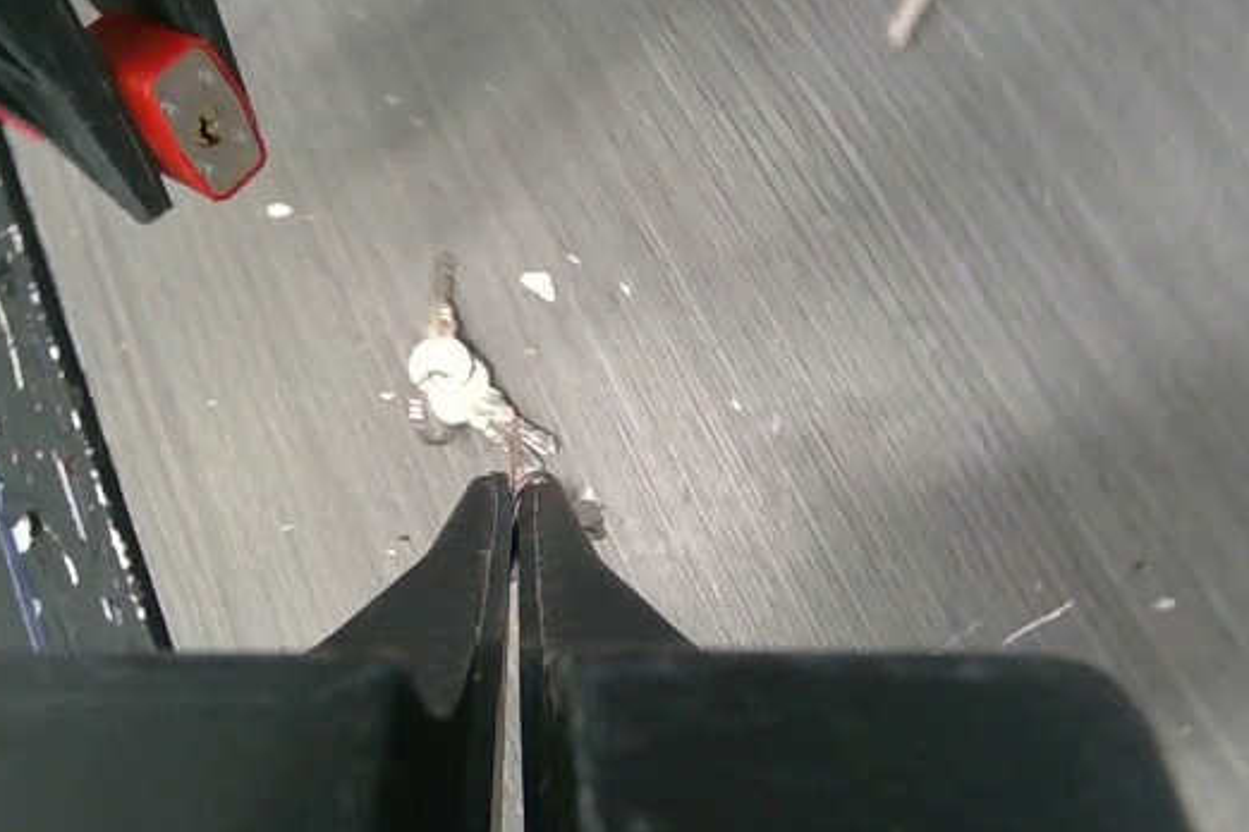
The red padlock at pixel <190, 108>: how wide?

2.0 cm

